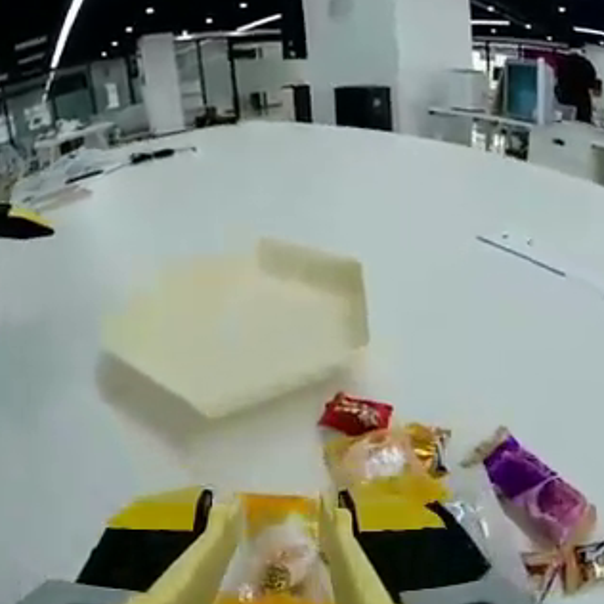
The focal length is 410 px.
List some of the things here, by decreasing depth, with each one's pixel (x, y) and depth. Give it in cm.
- white pillar: [159, 75]; 537.2 cm
- cream hexagonal tray: [222, 335]; 32.2 cm
- red candy wrapper: [345, 413]; 22.7 cm
- purple candy packet: [557, 515]; 14.4 cm

